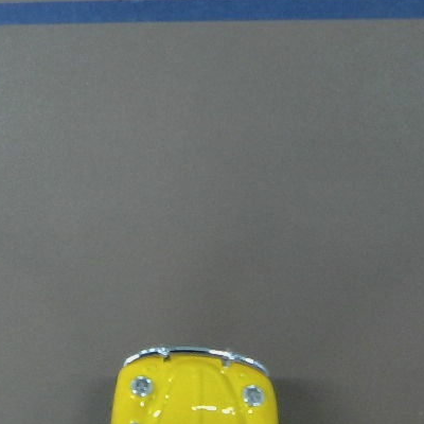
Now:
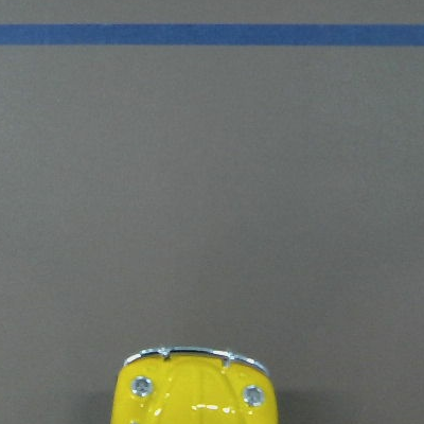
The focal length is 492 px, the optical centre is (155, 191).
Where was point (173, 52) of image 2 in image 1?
[212, 28]
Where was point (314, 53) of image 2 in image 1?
[369, 26]
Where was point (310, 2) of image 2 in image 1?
out of view
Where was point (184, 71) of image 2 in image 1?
[225, 48]
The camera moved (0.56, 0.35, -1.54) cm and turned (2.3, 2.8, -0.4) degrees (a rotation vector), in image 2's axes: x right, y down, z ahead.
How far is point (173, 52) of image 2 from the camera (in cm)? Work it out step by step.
Same point in image 1: (212, 28)
Lens distortion: small
With the camera's turn undone = (212, 28) rotated by (-2.3, -2.8, 0.4) degrees = (188, 51)
Shift in x = 188 − 173 = 15 px
Pixels from centre = 188 − 155 = 33 px
Depth = (focal length × move right − pixels from centre × move ahead) ÷ shift = (492 × 0.56 − 33 × (-1.54)) ÷ 15 = (275.52 − (-50.82)) ÷ 15 = 326.34 ÷ 15 = 21.8 cm
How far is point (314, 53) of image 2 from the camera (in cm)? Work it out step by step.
Same point in image 1: (369, 26)
Lens distortion: small
With the camera's turn undone = (369, 26) rotated by (-2.3, -2.8, 0.4) degrees = (340, 52)
Shift in x = 340 − 314 = 26 px
Pixels from centre = 340 − 155 = 185 px
Depth = (focal length × move right − pixels from centre × move ahead) ÷ shift = (492 × 0.56 − 185 × (-1.54)) ÷ 26 = (275.52 − (-284.9)) ÷ 26 = 560.42 ÷ 26 = 21.6 cm
